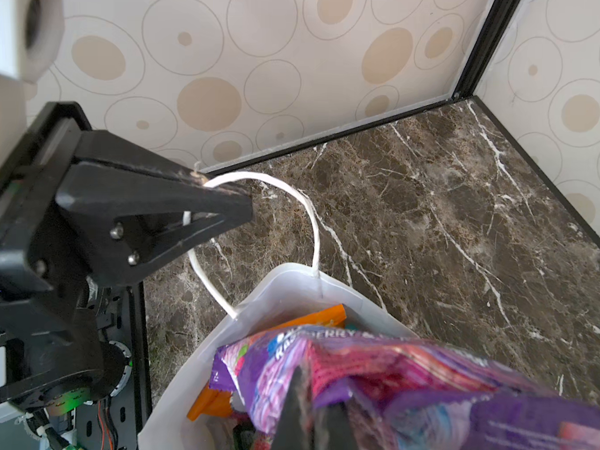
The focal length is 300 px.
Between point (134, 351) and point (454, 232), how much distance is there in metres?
0.510

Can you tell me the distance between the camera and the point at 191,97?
484mm

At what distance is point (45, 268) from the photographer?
0.389ft

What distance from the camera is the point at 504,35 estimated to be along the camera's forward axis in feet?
1.775

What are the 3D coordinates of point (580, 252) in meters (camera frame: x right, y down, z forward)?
(0.454, 0.040, 0.462)

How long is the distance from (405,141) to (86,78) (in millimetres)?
529

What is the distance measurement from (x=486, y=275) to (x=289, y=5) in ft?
1.571

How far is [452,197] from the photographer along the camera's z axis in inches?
20.31

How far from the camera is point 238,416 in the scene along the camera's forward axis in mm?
268

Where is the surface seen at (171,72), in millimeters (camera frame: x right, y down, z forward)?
(-190, -213, 442)

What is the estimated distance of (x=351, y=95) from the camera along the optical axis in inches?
23.20

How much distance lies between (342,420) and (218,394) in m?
0.188

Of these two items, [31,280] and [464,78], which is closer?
[31,280]

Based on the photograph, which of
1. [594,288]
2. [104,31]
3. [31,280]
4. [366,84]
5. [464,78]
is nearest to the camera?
[31,280]

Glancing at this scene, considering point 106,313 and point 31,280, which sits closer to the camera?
point 31,280

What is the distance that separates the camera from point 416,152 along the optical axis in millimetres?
562

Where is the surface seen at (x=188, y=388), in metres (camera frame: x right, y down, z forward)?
(-0.072, 0.099, 0.204)

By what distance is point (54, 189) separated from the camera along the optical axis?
12.4cm

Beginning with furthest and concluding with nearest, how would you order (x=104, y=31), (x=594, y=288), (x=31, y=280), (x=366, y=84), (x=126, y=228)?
1. (x=366, y=84)
2. (x=594, y=288)
3. (x=104, y=31)
4. (x=126, y=228)
5. (x=31, y=280)

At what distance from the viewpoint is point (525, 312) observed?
1.402ft

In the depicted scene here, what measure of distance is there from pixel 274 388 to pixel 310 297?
0.126m

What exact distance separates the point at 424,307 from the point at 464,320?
57mm
